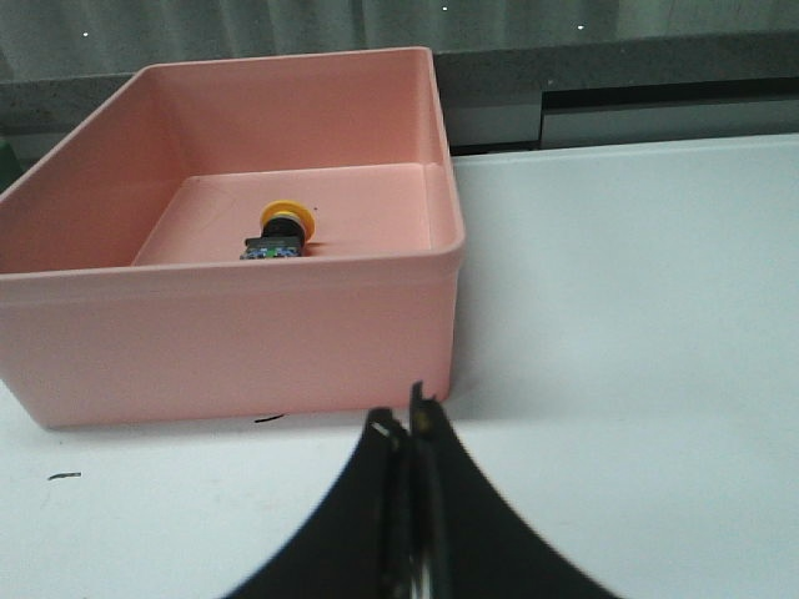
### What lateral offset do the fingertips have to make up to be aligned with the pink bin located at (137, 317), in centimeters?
left: 11.8cm

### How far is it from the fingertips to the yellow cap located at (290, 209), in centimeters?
33.3cm

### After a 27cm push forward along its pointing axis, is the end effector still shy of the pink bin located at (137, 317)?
no

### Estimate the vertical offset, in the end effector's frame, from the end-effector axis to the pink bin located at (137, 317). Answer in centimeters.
down: 3.8cm

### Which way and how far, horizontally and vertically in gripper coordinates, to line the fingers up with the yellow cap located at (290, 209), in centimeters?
left: 7.9cm, then down: 3.0cm

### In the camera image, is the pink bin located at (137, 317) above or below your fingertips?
above

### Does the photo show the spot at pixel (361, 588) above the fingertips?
no

